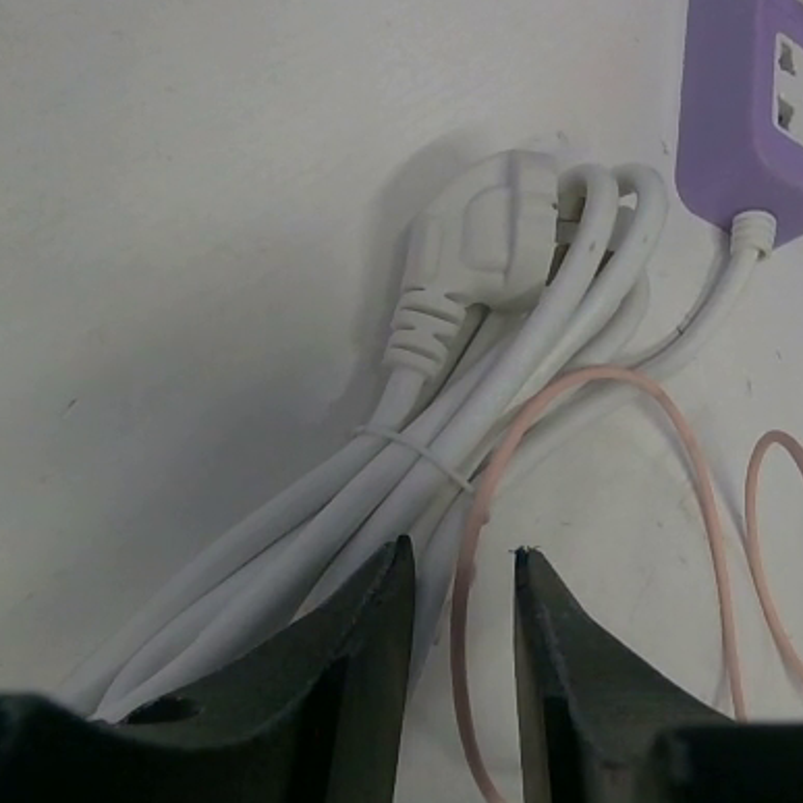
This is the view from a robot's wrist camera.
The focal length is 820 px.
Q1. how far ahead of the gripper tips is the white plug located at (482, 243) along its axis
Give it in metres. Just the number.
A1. 0.063

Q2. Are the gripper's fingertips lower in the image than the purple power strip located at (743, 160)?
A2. Yep

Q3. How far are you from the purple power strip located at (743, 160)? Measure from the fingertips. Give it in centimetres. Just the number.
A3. 15.4

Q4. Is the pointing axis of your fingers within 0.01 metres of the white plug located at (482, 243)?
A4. Nope

